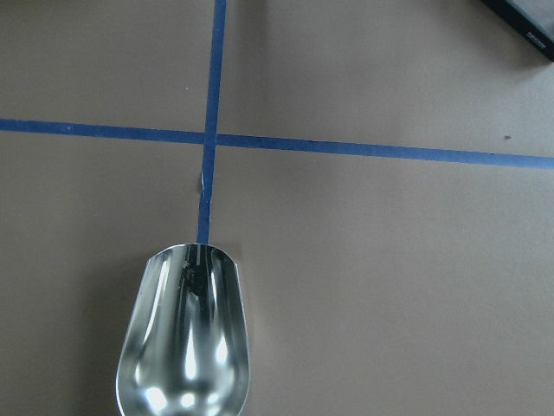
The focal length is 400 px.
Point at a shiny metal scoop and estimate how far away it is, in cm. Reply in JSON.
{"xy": [183, 361], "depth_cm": 30.8}
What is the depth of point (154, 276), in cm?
31.9
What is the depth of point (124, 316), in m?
0.334
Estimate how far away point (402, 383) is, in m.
0.342
